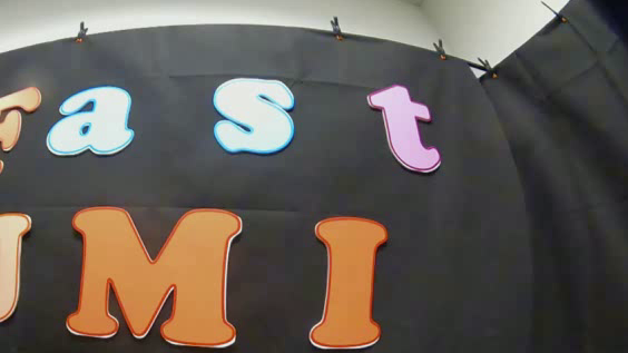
Which one is less deep in the scene, the surface at <209, 146> or the surface at <164, 341>?
the surface at <164, 341>

Which one is less deep in the scene, the surface at <174, 69> or the surface at <234, 232>?
the surface at <234, 232>

Which one is less deep in the scene, the surface at <211, 255> or the surface at <373, 164>?
the surface at <211, 255>

Straight-line distance, the surface at <174, 69> to the surface at <373, 164>?
around 21.5 inches

Where along the depth axis is the surface at <172, 99>, counting from the camera?
around 31.3 inches

